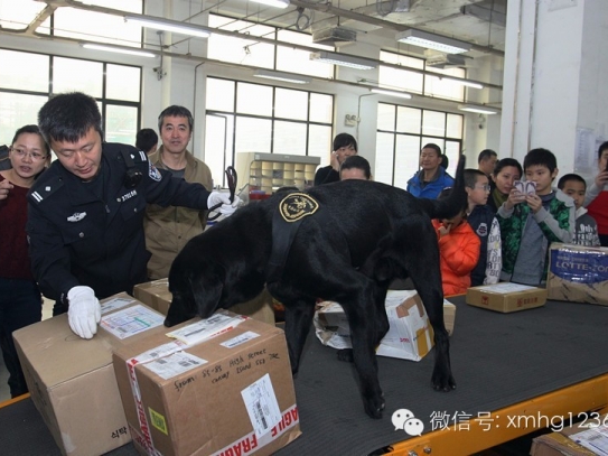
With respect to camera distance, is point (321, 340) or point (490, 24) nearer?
point (321, 340)

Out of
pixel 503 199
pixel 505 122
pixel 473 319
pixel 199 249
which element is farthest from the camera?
pixel 505 122

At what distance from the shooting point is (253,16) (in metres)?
12.4

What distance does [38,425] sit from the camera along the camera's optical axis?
153cm

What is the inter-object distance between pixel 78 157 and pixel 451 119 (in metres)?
16.5

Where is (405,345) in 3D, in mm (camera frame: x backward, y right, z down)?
(-2016, 384, 443)

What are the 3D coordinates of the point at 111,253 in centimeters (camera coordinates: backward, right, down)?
(-190, -68, 9)

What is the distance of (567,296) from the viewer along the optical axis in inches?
119

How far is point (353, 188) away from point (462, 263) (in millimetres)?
1387

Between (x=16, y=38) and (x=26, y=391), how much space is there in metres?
9.80

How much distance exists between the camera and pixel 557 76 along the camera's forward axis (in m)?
4.70

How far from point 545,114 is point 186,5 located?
8657 millimetres

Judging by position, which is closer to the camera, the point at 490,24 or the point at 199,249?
the point at 199,249

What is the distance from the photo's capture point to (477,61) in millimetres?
16278

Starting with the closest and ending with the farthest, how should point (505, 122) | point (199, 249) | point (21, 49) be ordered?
point (199, 249) < point (505, 122) < point (21, 49)

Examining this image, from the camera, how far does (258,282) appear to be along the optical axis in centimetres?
166

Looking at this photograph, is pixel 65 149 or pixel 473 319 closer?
pixel 65 149

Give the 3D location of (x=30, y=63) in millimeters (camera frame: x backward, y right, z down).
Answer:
(-10428, -5262, -3171)

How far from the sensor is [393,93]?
13.3 meters

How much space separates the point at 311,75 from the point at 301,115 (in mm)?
1223

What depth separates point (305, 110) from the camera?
46.0 ft

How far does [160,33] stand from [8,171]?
398 inches

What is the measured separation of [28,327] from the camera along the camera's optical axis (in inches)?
64.3
